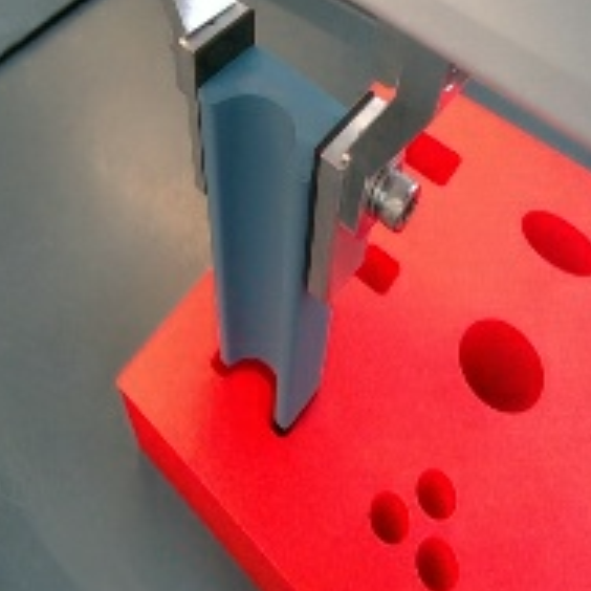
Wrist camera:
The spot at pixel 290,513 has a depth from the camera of 18.1 cm.
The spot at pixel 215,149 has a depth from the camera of 13.8 cm.
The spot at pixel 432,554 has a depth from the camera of 18.7 cm.
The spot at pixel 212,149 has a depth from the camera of 13.8 cm.
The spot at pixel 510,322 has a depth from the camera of 22.8 cm.
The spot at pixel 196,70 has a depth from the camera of 12.9 cm.
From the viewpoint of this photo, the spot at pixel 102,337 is 26.4 cm away.
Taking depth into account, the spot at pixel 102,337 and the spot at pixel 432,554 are 18.5 cm apart.
